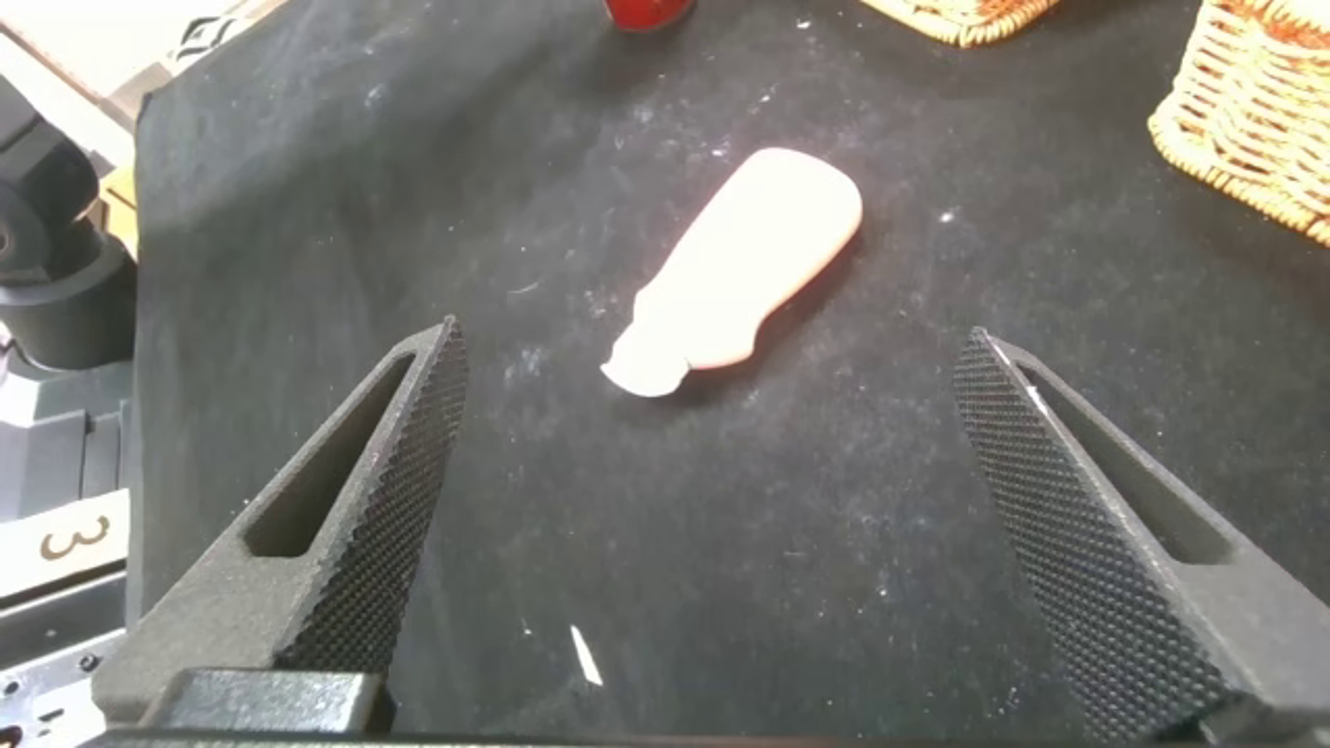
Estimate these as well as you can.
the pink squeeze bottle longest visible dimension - 0.119 m
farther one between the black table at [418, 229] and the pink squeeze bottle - The black table
